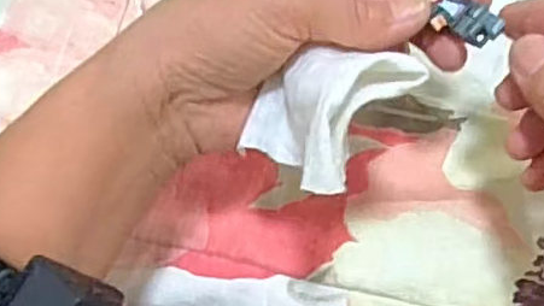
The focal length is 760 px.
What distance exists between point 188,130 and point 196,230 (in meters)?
0.097

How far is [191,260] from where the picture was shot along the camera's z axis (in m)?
0.379

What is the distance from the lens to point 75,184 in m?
0.282

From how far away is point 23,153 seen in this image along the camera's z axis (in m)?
0.282

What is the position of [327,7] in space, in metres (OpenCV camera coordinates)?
(0.021, -0.054, 0.281)

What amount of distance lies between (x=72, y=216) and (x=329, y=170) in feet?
0.327

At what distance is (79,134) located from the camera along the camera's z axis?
28.2 centimetres

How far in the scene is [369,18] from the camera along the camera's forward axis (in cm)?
28.5

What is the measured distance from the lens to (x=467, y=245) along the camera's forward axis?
1.171 feet

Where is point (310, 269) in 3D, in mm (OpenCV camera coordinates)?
(19, 56, 366)

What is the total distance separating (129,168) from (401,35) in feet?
0.370

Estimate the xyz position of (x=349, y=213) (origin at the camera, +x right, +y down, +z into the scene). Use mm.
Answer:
(39, 30, 372)

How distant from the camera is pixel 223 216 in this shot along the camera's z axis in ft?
1.253

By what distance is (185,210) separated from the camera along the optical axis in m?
0.384

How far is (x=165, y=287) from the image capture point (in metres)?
0.381

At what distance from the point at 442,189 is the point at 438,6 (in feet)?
0.348
